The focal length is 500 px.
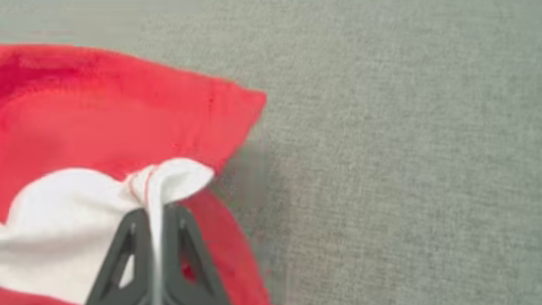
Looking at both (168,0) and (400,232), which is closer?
(400,232)

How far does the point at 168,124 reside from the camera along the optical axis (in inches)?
6.31

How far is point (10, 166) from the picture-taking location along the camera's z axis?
0.16m

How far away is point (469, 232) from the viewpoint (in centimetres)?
18.8

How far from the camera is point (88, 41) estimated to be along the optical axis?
0.28 metres

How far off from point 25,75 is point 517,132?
0.19 m

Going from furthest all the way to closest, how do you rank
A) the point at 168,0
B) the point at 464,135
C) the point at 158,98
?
the point at 168,0 → the point at 464,135 → the point at 158,98

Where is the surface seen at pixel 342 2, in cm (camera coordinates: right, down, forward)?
(3.6, -8.1, 29.2)

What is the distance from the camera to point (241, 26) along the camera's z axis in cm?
28.2

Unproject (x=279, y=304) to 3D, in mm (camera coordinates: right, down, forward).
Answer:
(3, 51, 169)

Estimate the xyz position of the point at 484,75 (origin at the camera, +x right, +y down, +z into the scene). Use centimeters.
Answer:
(8.7, -3.2, 24.0)

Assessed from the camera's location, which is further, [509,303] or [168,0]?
[168,0]

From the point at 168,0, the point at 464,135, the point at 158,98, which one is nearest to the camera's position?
the point at 158,98

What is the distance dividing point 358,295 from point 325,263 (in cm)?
1.5

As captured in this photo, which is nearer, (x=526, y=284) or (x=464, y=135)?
(x=526, y=284)

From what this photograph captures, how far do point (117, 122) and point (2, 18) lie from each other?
0.733ft

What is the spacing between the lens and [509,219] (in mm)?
190

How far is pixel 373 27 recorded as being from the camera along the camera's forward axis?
273mm

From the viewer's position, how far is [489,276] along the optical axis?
0.579ft

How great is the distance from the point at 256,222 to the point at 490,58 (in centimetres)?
13.2

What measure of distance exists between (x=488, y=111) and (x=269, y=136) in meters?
0.09

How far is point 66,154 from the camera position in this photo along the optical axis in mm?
156

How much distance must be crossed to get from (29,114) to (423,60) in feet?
0.57
